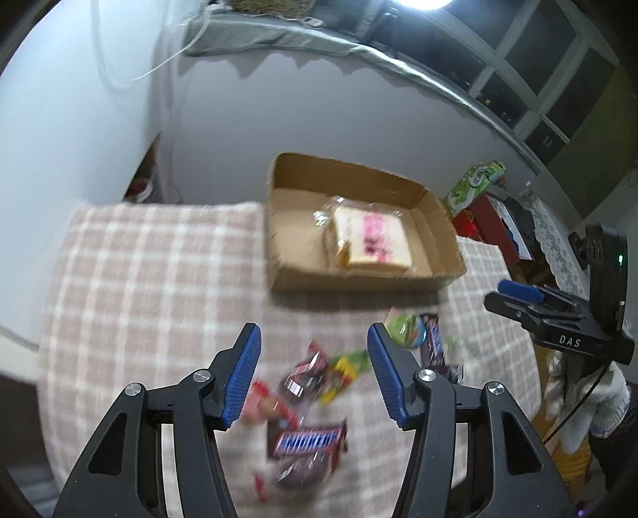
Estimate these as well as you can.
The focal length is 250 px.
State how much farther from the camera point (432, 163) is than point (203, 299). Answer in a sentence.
My estimate is 0.545 m.
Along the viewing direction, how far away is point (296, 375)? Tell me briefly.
0.197 m.
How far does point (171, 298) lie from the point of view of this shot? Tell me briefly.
About 0.221 m.
